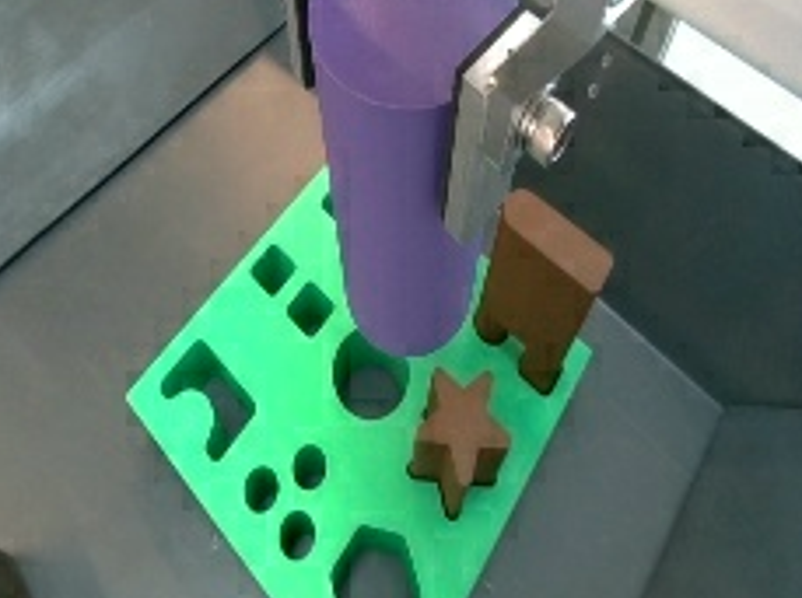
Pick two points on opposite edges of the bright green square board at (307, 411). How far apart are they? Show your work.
Physical span ≈ 23.5 cm
Edges: (183, 329), (499, 538)
Apparent span = √((499 - 183)² + (538 - 329)²) = 379 px
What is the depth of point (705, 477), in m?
0.387
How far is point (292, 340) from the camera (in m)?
0.386
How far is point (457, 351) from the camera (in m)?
0.383
